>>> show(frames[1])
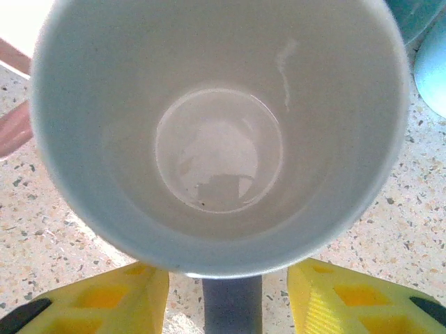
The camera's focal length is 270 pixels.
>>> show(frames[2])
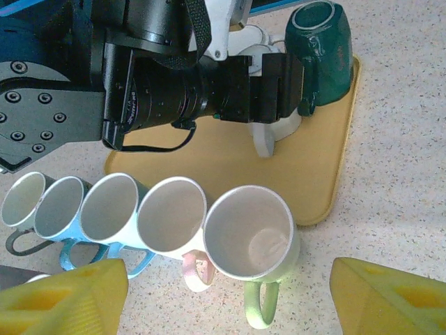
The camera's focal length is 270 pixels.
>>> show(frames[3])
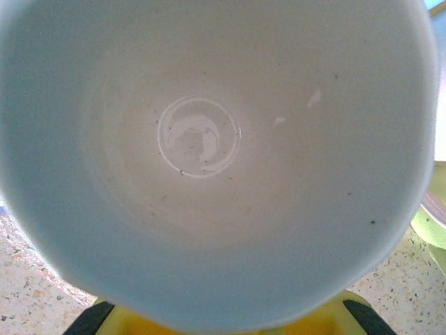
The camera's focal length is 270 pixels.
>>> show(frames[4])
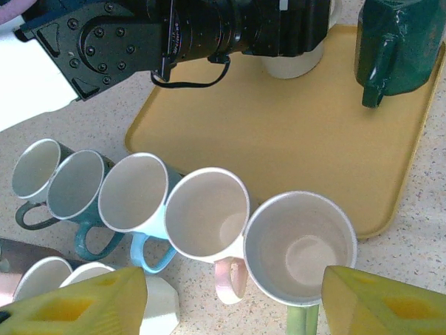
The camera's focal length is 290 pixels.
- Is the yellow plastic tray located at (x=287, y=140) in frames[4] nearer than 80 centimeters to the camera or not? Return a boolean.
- true
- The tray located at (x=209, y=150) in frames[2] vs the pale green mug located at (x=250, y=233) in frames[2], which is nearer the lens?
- the pale green mug
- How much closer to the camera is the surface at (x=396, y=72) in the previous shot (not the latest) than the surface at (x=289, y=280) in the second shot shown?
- 23.6 centimeters
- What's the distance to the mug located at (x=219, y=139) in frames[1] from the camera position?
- approx. 14.7 centimeters
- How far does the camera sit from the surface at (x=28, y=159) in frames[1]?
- approx. 14.3 centimeters
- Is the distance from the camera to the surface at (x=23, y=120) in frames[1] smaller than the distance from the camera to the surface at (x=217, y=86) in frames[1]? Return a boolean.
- true
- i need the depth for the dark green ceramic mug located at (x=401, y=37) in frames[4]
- approx. 26.4 centimeters
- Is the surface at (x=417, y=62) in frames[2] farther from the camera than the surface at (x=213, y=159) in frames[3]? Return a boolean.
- true
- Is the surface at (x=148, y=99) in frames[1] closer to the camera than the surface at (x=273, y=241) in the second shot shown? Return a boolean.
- true
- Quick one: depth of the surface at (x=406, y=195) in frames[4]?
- approx. 28.6 centimeters
